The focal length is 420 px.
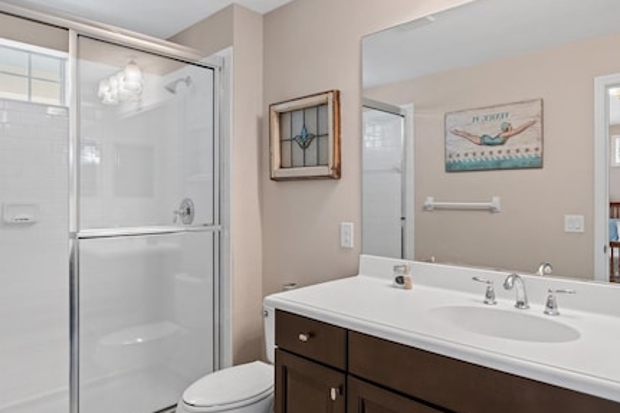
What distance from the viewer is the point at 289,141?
2.41 meters

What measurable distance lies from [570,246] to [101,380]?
7.67 ft

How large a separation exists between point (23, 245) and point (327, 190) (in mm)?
1798

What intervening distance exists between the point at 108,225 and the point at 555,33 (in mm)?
2215

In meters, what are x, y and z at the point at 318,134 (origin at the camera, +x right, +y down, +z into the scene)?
(0.06, -0.39, 2.24)

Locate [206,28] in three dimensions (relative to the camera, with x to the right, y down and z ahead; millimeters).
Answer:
(-637, -1126, 2693)

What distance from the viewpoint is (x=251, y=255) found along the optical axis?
103 inches

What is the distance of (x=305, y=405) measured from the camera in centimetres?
150

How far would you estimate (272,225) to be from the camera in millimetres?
2570

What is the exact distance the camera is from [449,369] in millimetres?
1083

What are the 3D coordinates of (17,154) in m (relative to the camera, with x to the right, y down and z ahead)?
(-1.64, -0.30, 2.59)

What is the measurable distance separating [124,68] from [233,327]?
5.10 ft

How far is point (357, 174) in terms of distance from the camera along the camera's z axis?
2.06 m

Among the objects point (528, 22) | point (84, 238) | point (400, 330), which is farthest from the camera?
point (84, 238)

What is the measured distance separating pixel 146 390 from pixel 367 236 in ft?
5.08

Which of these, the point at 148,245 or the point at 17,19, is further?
the point at 148,245

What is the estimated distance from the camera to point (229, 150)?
254cm

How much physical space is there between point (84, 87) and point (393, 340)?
192 centimetres

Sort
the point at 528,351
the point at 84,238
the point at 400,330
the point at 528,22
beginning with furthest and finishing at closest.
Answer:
the point at 84,238
the point at 528,22
the point at 400,330
the point at 528,351

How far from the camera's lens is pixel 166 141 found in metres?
2.55

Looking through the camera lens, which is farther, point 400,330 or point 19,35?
point 19,35

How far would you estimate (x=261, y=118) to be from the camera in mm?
2621

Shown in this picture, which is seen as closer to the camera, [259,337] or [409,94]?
[409,94]
